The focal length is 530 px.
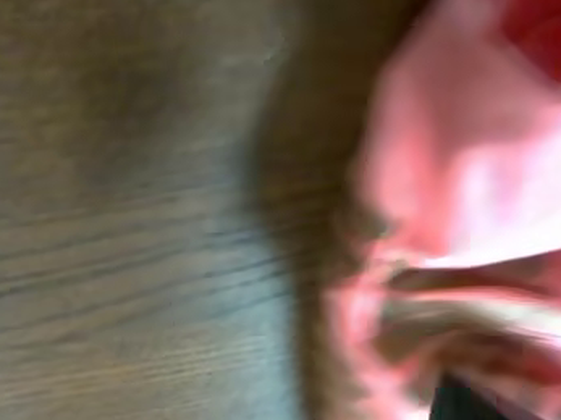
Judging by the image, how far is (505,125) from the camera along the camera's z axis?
12.3 cm

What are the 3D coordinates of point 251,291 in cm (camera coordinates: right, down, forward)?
(-0.8, 2.2, 14.3)

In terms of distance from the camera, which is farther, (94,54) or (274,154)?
(274,154)

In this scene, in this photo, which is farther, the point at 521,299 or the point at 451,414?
the point at 521,299

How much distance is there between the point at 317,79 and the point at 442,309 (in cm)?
7.6

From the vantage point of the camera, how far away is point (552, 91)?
12.2 centimetres

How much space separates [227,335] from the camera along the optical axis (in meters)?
0.146

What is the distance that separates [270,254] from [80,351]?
0.056 m

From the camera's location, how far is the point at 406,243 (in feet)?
0.455

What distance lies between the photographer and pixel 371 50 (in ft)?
0.418

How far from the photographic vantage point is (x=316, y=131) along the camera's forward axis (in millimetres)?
130

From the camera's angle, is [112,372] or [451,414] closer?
[451,414]

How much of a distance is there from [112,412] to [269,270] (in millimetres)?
60

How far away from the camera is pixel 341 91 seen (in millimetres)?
129

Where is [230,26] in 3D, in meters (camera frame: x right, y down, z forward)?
(-0.011, -0.039, 0.112)

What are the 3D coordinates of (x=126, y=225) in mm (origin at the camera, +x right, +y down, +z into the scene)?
(-36, 4, 121)

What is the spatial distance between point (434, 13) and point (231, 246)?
0.073m

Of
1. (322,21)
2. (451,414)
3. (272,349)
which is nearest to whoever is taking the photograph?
(451,414)

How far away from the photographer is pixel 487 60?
123 millimetres

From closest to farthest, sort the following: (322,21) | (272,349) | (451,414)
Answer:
(451,414)
(322,21)
(272,349)

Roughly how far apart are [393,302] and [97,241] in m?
0.084

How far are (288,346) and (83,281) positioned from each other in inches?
2.52

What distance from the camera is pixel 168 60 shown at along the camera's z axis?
11.0 centimetres
